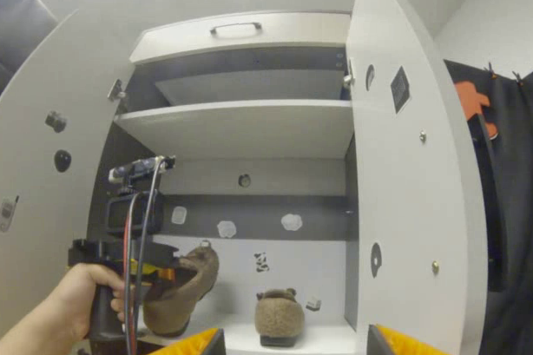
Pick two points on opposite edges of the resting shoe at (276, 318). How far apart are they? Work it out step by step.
True size ≈ 7.6 cm
Opposite edges: (254, 318), (304, 318)
Size in the image = 304 - 254 = 50 px
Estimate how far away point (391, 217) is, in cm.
24.8
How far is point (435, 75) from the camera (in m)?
0.14
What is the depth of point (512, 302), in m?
0.69
